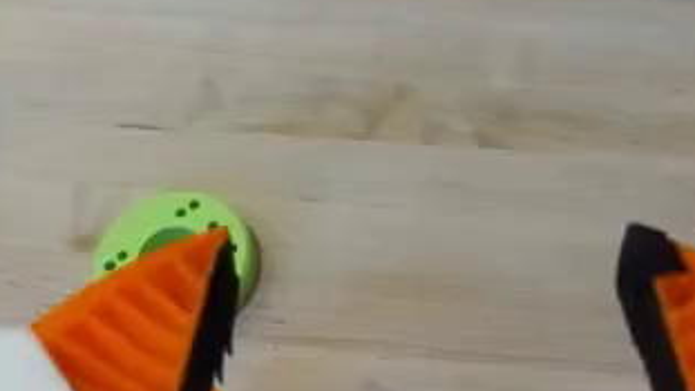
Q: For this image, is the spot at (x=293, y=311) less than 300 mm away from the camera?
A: No.
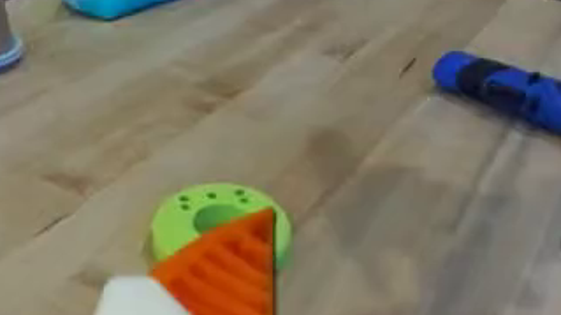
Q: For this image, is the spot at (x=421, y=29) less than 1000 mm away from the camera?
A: Yes.
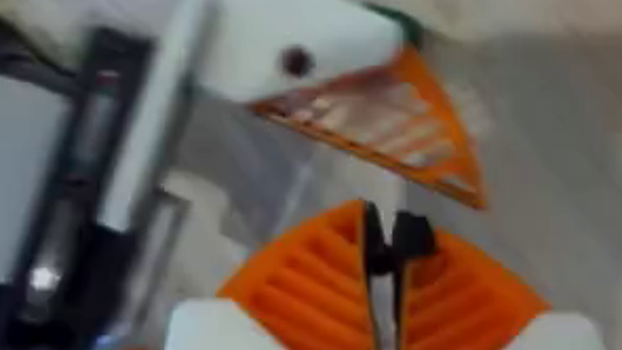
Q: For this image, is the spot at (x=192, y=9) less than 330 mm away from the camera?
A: Yes.
